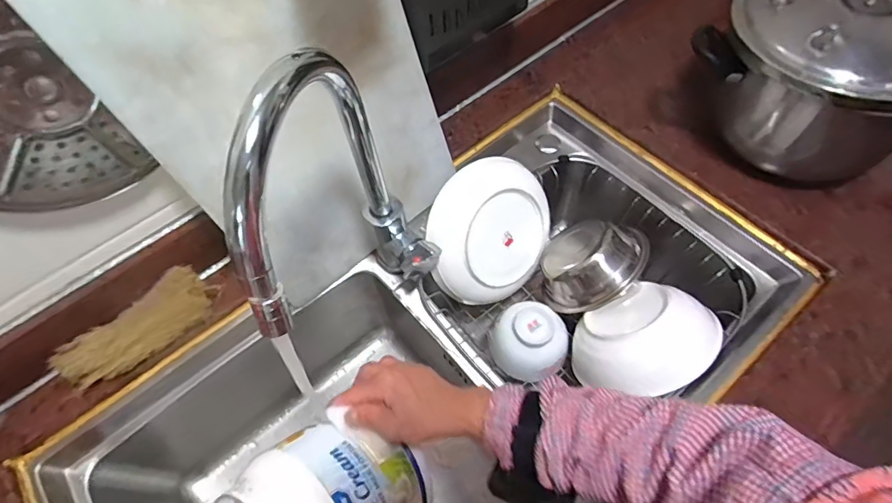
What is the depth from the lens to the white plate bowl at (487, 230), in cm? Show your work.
Edges: (487, 157), (487, 304)
True span across the line of sight ≈ 20.1 cm
Span in the image = 304 - 157 = 147 px
Focal length ≈ 480 px
Depth = focal length * true span / span in the image = 480 * 20.1 / 147 = 65.6 cm
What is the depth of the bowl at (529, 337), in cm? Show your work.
Edges: (528, 300), (528, 382)
True span across the line of sight ≈ 11.1 cm
Span in the image = 382 - 300 = 82 px
Depth = focal length * true span / span in the image = 480 * 11.1 / 82 = 65.0 cm
